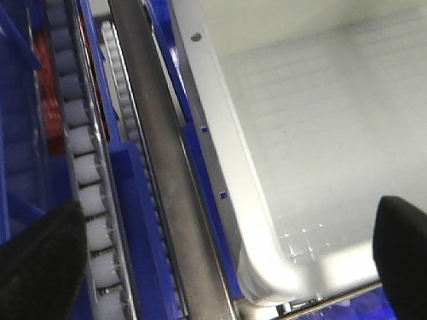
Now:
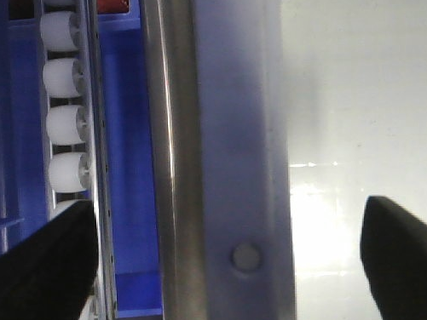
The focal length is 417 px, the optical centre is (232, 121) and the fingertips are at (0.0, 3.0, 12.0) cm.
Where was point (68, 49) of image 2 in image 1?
[88, 150]
